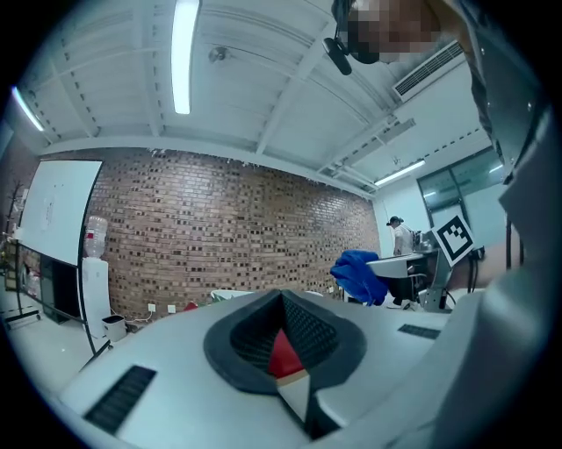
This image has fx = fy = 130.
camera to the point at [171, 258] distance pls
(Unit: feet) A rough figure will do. 5
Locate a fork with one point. Not in this picture
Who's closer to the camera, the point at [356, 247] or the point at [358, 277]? point at [358, 277]
